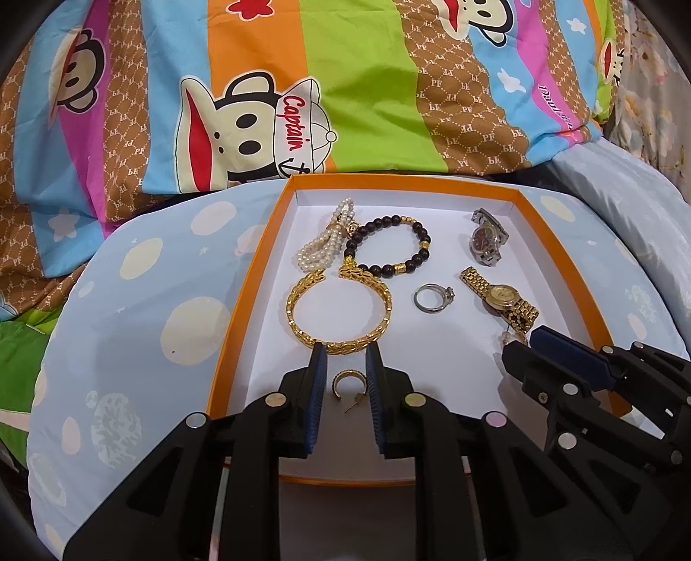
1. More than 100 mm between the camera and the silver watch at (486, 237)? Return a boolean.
true
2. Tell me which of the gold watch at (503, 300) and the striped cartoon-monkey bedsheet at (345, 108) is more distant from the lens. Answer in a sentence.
The striped cartoon-monkey bedsheet sits farther back.
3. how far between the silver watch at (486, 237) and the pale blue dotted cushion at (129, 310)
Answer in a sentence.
They're about 274 mm apart.
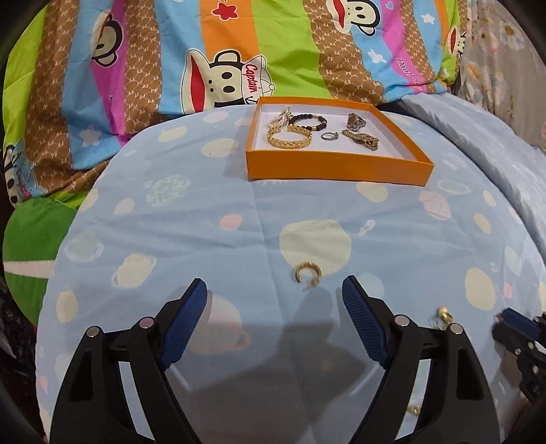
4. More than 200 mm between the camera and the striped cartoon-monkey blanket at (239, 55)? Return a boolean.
true
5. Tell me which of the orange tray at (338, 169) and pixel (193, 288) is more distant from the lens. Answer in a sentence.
The orange tray at (338, 169) sits farther back.
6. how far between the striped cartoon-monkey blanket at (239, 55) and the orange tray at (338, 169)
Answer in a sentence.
They're about 408 mm apart.
